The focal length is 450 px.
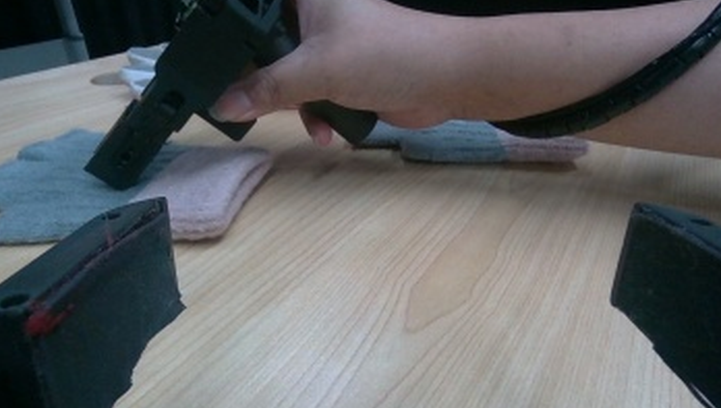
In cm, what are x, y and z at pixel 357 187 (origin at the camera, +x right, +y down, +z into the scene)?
(-0.2, -1.0, 26.2)

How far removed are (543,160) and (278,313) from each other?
0.202m

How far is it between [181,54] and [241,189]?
0.073 meters

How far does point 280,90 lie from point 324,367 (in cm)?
13.1

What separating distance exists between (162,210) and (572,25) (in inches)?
8.09

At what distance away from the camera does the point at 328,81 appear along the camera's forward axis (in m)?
0.218

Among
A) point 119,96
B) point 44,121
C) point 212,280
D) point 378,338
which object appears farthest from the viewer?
point 119,96

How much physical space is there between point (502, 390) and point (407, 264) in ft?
0.229

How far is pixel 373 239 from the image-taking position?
0.221 meters

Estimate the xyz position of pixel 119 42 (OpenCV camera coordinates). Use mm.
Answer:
(-1004, -672, 1837)

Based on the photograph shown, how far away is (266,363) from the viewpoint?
157 millimetres

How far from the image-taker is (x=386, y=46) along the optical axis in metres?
0.214

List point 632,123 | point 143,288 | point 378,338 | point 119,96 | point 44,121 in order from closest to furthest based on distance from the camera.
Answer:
point 143,288
point 378,338
point 632,123
point 44,121
point 119,96

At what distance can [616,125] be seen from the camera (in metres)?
0.225

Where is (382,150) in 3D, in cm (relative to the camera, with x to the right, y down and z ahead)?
(1.5, -3.7, 30.6)

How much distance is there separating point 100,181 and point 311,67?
0.445 ft

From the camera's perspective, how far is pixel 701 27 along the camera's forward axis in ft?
0.650

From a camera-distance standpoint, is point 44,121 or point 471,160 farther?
point 44,121

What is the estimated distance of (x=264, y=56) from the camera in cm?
21.7

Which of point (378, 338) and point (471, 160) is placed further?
point (471, 160)

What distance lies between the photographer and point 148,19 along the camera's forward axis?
6.276ft

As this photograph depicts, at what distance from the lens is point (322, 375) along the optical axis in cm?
15.3

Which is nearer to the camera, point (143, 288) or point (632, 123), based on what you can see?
point (143, 288)
